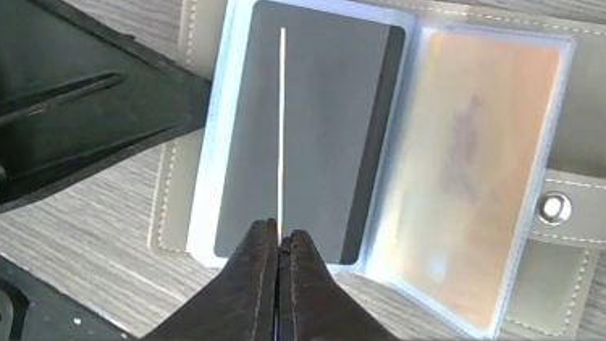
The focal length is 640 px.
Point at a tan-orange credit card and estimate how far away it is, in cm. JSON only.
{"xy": [466, 167], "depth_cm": 19.5}
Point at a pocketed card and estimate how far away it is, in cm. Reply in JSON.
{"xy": [343, 46], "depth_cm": 20.0}
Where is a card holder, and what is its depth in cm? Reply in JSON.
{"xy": [590, 199], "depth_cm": 19.1}
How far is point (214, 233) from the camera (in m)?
0.210
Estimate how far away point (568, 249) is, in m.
0.210
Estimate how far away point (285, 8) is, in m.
0.197
